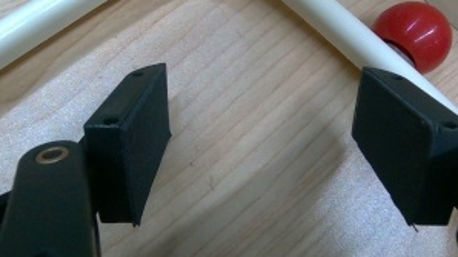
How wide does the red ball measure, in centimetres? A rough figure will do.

Something like 2 cm.

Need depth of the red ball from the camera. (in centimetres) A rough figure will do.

About 11 cm from the camera.

